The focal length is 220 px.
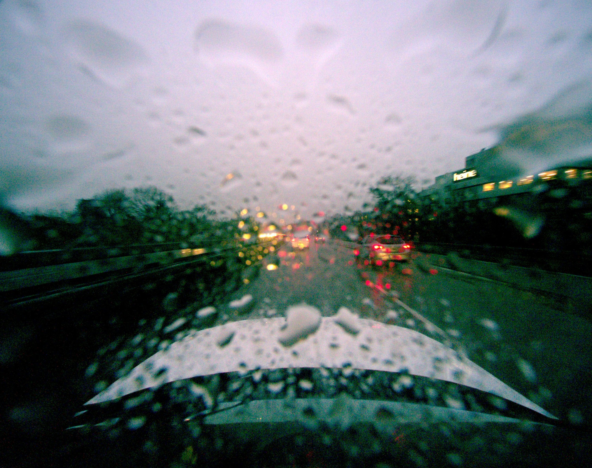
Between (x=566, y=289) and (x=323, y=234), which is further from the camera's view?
(x=323, y=234)

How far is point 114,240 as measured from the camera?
31106 millimetres

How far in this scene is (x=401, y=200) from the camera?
29323mm

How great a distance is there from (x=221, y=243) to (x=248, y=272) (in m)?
1.56

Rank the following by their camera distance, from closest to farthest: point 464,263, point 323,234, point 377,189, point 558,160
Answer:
1. point 464,263
2. point 377,189
3. point 323,234
4. point 558,160

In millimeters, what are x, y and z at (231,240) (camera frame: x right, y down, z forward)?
(-3029, 317, 9785)

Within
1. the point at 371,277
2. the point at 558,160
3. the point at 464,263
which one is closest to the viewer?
the point at 371,277

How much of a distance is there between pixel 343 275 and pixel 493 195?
6073 centimetres

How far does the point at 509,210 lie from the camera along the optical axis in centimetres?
3503

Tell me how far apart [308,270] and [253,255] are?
7.21 m

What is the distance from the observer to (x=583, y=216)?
2472cm

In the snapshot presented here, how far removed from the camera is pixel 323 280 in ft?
23.7

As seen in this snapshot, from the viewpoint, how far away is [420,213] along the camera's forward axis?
29.7 m

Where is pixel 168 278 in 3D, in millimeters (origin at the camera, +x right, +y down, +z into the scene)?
(-2813, 969, 4744)

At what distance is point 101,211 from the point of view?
819 inches

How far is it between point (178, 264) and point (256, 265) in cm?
491

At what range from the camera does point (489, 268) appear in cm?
907

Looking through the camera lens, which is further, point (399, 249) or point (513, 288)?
point (399, 249)

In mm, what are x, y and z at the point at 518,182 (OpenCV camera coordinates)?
(45238, -10185, 45814)

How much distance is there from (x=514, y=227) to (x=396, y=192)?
18309 mm

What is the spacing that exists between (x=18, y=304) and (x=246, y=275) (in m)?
6.07

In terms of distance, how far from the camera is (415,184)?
27943 mm

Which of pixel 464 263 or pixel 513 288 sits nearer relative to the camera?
pixel 513 288
